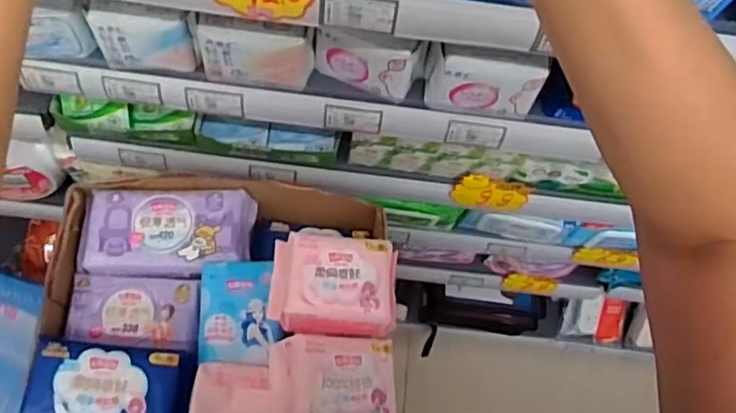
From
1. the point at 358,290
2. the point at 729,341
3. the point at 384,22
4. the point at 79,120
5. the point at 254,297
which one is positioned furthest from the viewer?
the point at 79,120

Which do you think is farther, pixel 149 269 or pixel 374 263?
pixel 149 269

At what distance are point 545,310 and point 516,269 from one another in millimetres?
282

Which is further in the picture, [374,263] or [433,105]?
[433,105]

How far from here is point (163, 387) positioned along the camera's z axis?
2.031ft

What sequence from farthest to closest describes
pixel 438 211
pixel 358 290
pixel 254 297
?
1. pixel 438 211
2. pixel 254 297
3. pixel 358 290

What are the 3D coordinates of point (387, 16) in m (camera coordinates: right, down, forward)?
(0.017, -0.163, 0.545)

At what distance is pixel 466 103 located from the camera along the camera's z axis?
68.2 centimetres

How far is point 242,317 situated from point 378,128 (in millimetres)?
257

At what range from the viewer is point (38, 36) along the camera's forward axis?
65.0cm

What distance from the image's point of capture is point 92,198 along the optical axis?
0.748 metres

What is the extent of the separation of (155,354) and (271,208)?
242 mm

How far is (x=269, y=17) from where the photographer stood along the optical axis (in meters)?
0.555

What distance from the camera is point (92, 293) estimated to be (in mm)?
715

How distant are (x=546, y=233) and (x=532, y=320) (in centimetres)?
51.2

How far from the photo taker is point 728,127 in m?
0.276

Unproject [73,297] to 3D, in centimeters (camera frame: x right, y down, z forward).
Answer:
(-33.9, 10.4, 71.8)

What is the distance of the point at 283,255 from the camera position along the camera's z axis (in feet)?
2.140

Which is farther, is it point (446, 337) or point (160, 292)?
point (446, 337)

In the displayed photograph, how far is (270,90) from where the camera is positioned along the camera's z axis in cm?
68.8

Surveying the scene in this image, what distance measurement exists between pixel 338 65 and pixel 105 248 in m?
0.336

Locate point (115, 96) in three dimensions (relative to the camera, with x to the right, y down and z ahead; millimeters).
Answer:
(-283, -123, 704)

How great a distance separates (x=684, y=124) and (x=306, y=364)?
411 mm
